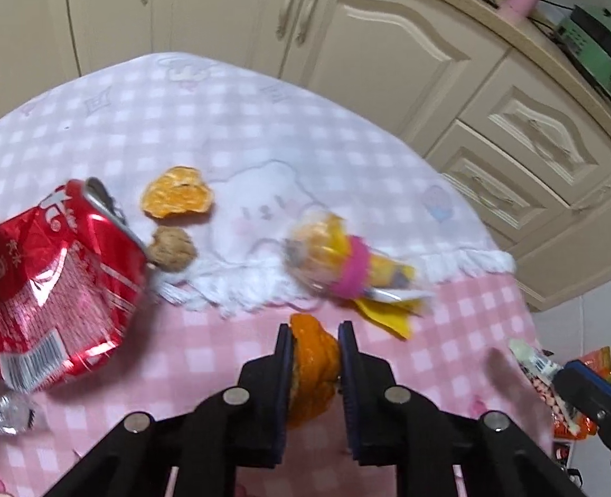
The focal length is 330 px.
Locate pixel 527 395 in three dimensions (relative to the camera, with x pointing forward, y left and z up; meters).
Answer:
(0.181, -0.163, -0.108)

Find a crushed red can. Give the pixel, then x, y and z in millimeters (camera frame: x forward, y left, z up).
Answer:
(56, 284), at (109, 107, -15)

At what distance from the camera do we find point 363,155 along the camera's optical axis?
0.23 meters

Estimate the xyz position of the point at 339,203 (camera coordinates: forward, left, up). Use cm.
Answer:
(20.6, -2.2, 2.8)

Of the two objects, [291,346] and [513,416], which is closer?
[291,346]

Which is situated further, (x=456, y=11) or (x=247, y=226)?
(x=456, y=11)

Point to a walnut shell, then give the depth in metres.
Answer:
(173,249), 0.151 metres

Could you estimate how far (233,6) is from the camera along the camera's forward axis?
570 mm

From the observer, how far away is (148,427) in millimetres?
61

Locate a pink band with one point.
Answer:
(353, 262)

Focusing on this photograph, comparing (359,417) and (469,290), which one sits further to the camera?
(469,290)

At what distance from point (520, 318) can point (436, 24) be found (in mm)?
547

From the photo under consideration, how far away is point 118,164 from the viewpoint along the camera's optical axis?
179 millimetres

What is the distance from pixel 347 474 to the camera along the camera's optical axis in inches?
5.43

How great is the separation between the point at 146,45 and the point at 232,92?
2.563ft

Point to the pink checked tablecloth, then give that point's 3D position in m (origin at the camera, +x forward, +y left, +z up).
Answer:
[204,338], at (0.153, 0.050, -0.044)

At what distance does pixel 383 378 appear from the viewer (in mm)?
86

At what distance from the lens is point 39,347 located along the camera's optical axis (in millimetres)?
98

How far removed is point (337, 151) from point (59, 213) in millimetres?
182

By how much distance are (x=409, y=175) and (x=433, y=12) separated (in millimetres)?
466

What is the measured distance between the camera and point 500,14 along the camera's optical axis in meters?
0.42
